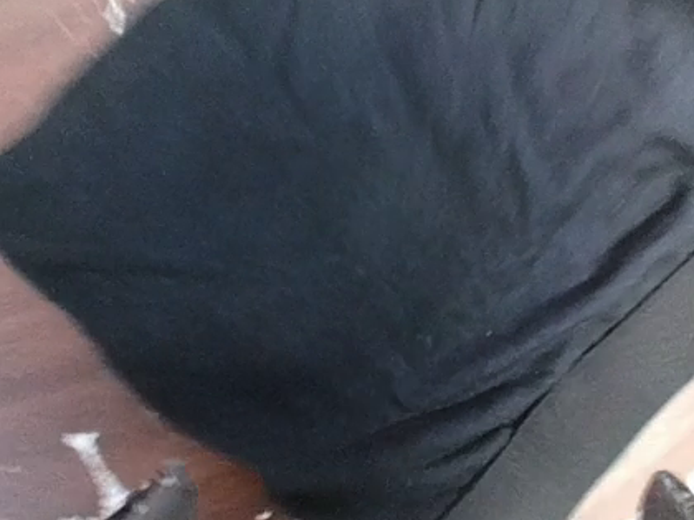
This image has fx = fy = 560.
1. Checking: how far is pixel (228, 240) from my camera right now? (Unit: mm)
160 millimeters.
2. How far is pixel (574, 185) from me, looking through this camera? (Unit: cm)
17.7 centimeters.
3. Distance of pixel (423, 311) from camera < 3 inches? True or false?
False.
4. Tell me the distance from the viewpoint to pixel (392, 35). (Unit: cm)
17.2 centimeters.
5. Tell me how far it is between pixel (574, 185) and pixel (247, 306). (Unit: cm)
11.4 centimeters.
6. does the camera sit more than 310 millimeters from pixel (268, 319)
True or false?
False.
